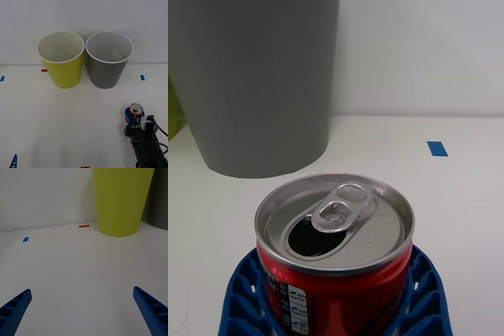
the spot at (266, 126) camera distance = 26.3 cm
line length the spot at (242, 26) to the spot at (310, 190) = 15.7 cm
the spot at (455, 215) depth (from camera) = 24.7 cm
